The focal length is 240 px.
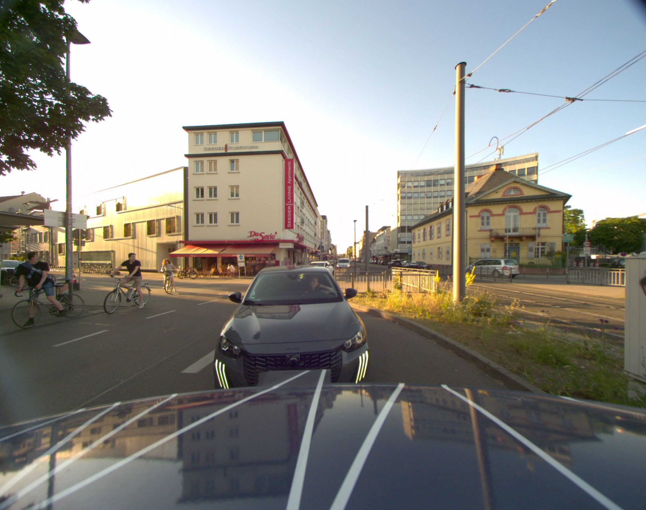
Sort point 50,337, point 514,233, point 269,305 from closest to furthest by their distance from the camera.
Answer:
point 269,305 < point 50,337 < point 514,233

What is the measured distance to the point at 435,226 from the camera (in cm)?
4373

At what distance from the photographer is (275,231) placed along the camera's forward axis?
2548 centimetres

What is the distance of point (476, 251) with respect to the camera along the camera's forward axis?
31.9 m

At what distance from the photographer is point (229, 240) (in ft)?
84.7

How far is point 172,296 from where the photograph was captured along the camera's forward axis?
11.1 metres

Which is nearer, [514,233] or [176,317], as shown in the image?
[176,317]

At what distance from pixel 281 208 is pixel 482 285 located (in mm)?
18955

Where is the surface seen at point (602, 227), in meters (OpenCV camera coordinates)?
(85.26, -8.22, 75.70)

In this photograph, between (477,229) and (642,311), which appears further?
(477,229)

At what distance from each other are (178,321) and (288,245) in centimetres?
1753

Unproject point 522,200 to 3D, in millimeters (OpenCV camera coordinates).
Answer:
(23954, -6532, 29796)

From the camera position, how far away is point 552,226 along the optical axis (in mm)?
29101

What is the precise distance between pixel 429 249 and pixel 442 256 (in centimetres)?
649

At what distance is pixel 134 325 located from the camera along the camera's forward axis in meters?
6.42

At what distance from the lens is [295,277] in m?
4.12

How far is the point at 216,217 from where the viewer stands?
26.4m

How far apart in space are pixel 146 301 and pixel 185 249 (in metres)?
17.7

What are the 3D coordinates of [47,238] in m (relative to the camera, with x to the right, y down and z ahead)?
(-51.92, -3.15, 44.91)

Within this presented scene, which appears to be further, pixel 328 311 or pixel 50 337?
pixel 50 337

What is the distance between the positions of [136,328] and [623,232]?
113156mm

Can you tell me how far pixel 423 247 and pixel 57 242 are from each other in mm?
68852

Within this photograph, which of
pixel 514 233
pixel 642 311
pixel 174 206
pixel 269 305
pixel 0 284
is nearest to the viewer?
pixel 642 311
